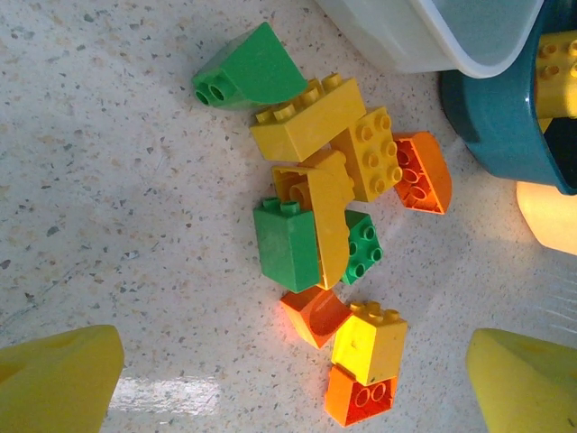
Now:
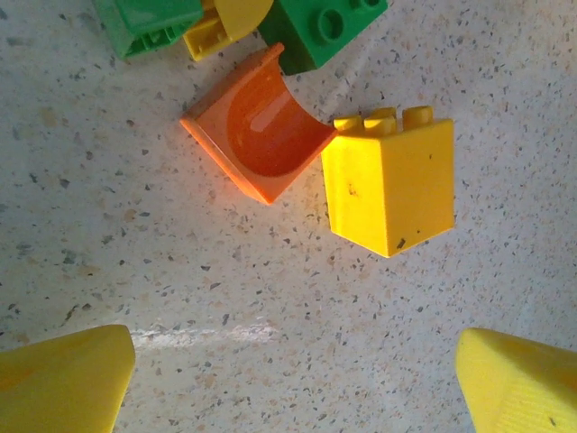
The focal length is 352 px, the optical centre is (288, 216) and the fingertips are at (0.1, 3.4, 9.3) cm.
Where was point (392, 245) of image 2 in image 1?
[370, 381]
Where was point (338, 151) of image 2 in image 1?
[349, 319]
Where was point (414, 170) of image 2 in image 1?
[386, 343]
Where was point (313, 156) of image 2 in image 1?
[340, 325]
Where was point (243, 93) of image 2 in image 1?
[317, 298]
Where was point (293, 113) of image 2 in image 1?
[332, 302]
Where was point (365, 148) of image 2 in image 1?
[365, 326]
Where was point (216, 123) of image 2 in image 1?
[305, 312]
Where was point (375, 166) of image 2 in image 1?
[370, 338]
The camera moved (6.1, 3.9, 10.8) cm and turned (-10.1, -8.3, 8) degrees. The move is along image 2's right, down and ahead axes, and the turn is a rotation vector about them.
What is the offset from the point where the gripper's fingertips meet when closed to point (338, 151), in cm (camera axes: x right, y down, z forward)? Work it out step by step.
Same point in image 1: (349, 319)
Lens distortion: small
Without the rotation = (349, 319) rotated by (10.1, 8.3, -8) degrees = (410, 244)
Disparity in y = 244 - 151 = 93 px
Pixels from centre = 244 - 216 = 28 px
Depth = (focal length · move down - pixels from centre · move ahead) / disparity = (352 · 3.9 - 28 · 10.8) / 93 = (1372.8 - 302.4) / 93 = 1070.4 / 93 = 11.5 cm
Right of the camera = (x - centre x) · depth / focal length = (338 - 288) · 11.5 / 352 = 1.6 cm
Down from the camera = (y - centre y) · depth / focal length = (151 - 216) · 11.5 / 352 = -2.1 cm
Offset = (right, down, depth) - fingertips = (1.6, -2.1, 11.5) - (0.1, 3.4, 9.3) = (1.5, -5.5, 2.2) cm
Between the fingers? no
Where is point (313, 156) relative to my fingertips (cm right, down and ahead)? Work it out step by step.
Same point in image 1: (340, 325)
Lens distortion: small
Without the rotation = (340, 325) rotated by (10.1, 8.3, -8) degrees = (401, 251)
Disparity in y = 251 - 156 = 95 px
Pixels from centre = 251 - 216 = 35 px
Depth = (focal length · move down - pixels from centre · move ahead) / disparity = (352 · 3.9 - 35 · 10.8) / 95 = (1372.8 - 378) / 95 = 994.8 / 95 = 10.5 cm
Right of the camera = (x - centre x) · depth / focal length = (313 - 288) · 10.5 / 352 = 0.7 cm
Down from the camera = (y - centre y) · depth / focal length = (156 - 216) · 10.5 / 352 = -1.8 cm
Offset = (right, down, depth) - fingertips = (0.7, -1.8, 10.5) - (0.1, 3.4, 9.3) = (0.6, -5.2, 1.2) cm
Between the fingers? no
